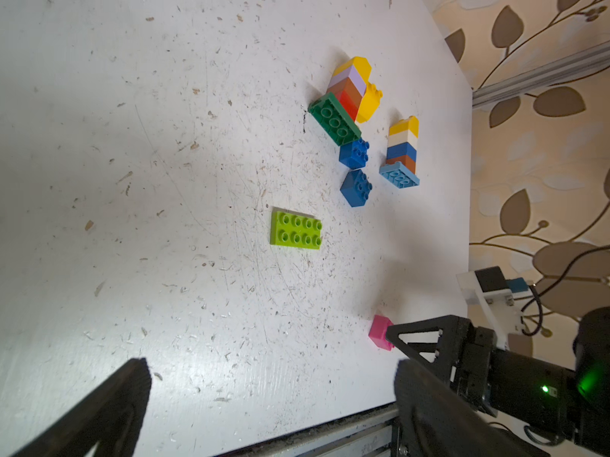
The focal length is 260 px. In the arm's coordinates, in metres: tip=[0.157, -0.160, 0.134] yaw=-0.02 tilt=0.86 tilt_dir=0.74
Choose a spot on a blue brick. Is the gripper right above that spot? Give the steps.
Blue brick: at (356, 187)
Where the gripper would land: (165, 312)
Error right in the picture ≈ 0.213 m
Error up in the picture ≈ 0.113 m
Picture right, in the arm's axes = (cos(yaw), sin(yaw)) = (cos(-0.02), sin(-0.02)) = (1.000, -0.020)
Picture up, in the arm's axes = (-sin(yaw), cos(yaw)) = (0.020, 1.000)
Move = error right × picture right + error up × picture up = 0.213 × (1.000, -0.020) + 0.113 × (0.020, 1.000) = (0.215, 0.109) m
Target = tip + move = (0.157, -0.160) + (0.215, 0.109) = (0.372, -0.051) m
Length of the move = √(0.215² + 0.109²) = 0.241 m
Lined up (within 0.02 m)? 0.241 ≥ 0.02, so no
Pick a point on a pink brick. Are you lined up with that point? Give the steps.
Pink brick: at (381, 321)
Where the gripper would land: (165, 312)
Error right in the picture ≈ 0.284 m
Error up in the picture ≈ -0.049 m
Picture right, in the arm's axes = (cos(yaw), sin(yaw)) = (cos(-0.02), sin(-0.02)) = (1.000, -0.020)
Picture up, in the arm's axes = (-sin(yaw), cos(yaw)) = (0.020, 1.000)
Move = error right × picture right + error up × picture up = 0.284 × (1.000, -0.020) + (-0.049) × (0.020, 1.000) = (0.283, -0.055) m
Target = tip + move = (0.157, -0.160) + (0.283, -0.055) = (0.440, -0.215) m
Length of the move = √(0.283² + (-0.055)²) = 0.288 m
Lined up (within 0.02 m)? 0.288 ≥ 0.02, so no
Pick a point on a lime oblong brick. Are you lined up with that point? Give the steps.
Lime oblong brick: at (295, 230)
Where the gripper would land: (165, 312)
Error right in the picture ≈ 0.123 m
Error up in the picture ≈ 0.061 m
Picture right, in the arm's axes = (cos(yaw), sin(yaw)) = (cos(-0.02), sin(-0.02)) = (1.000, -0.020)
Picture up, in the arm's axes = (-sin(yaw), cos(yaw)) = (0.020, 1.000)
Move = error right × picture right + error up × picture up = 0.123 × (1.000, -0.020) + 0.061 × (0.020, 1.000) = (0.124, 0.059) m
Target = tip + move = (0.157, -0.160) + (0.124, 0.059) = (0.281, -0.101) m
Length of the move = √(0.124² + 0.059²) = 0.137 m
Lined up (within 0.02 m)? 0.137 ≥ 0.02, so no
